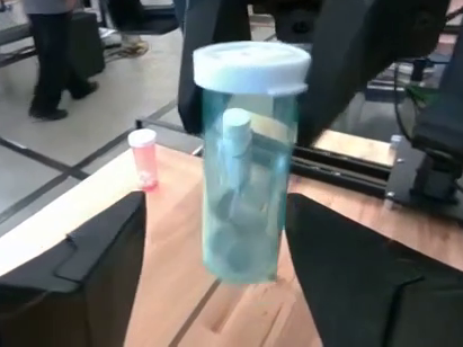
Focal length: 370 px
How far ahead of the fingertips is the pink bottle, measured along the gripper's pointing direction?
25.7cm.
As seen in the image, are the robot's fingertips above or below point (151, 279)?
Above.
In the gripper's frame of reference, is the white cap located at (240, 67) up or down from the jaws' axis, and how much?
Up by 4.4cm.
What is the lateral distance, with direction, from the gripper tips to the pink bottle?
Left by 5.8cm.
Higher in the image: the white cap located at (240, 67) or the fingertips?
The white cap located at (240, 67).
